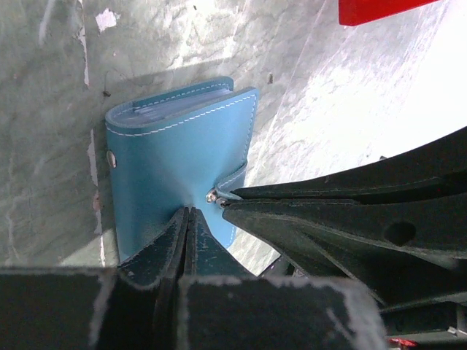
Say how far the tool tip is from the blue card holder at 179,149. (Unit: meters) Digits only.
0.038
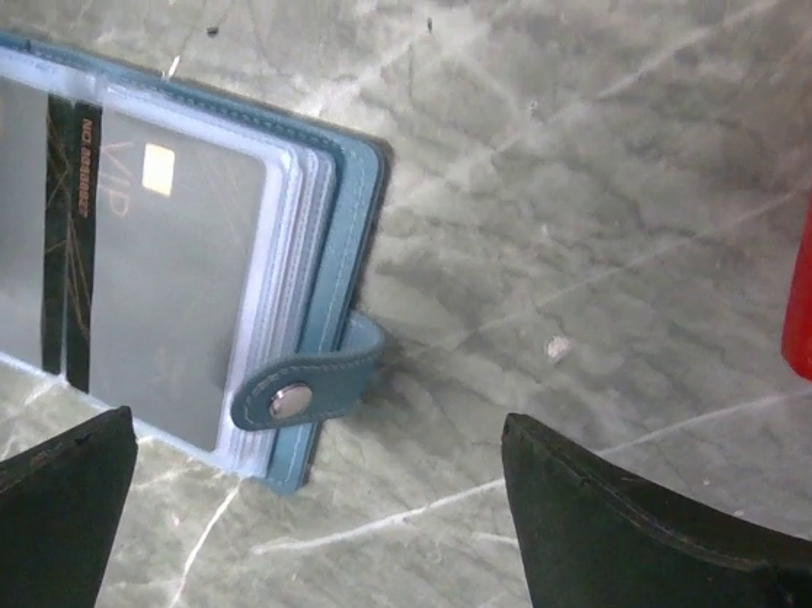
Say how far the tool tip is from the blue card holder at 303,389. (Unit: meters) Digits only.
0.018
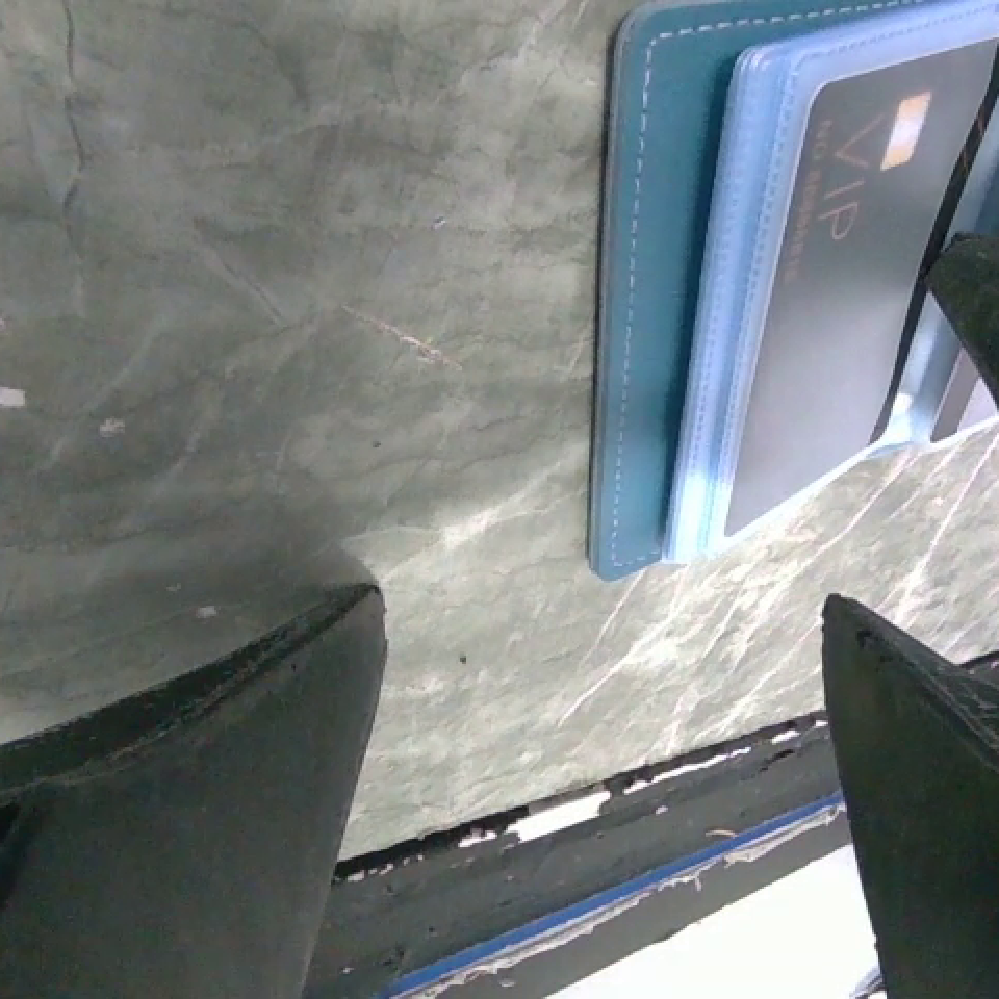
Say how far the tool tip is from the dark credit card at 893,134. (Unit: meters) Digits only.
0.087
